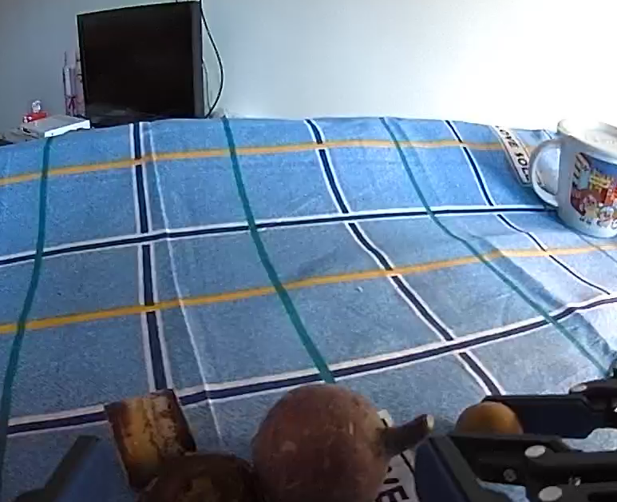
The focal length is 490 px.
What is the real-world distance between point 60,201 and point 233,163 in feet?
0.462

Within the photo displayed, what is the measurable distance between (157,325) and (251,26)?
1.493 metres

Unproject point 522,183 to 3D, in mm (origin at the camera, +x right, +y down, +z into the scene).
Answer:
(224, -75, 474)

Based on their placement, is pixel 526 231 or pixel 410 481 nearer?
pixel 410 481

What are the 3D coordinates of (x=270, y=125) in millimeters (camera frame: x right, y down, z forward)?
(-32, -111, 422)

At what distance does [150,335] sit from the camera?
0.244m

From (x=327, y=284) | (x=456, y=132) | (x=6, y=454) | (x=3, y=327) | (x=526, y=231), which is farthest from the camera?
(x=456, y=132)

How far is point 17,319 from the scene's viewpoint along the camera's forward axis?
0.245 m

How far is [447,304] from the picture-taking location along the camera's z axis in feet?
0.959

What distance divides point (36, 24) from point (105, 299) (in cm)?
293.0

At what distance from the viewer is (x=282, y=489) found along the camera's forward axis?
13.8 centimetres

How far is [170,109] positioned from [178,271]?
4.861 feet

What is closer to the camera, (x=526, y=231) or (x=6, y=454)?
(x=6, y=454)

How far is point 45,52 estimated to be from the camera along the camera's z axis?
2.393 meters

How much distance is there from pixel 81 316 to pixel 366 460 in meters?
0.188

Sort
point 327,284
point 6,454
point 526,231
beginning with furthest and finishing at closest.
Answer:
point 526,231
point 327,284
point 6,454

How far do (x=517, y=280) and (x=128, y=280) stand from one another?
0.859 feet

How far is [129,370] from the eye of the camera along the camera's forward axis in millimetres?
217

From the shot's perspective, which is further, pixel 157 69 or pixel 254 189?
pixel 157 69

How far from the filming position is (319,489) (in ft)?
0.445

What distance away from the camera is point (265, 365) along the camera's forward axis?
0.757 ft

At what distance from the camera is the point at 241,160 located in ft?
1.295

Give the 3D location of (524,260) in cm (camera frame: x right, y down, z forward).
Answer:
(16.6, 0.3, 35.0)
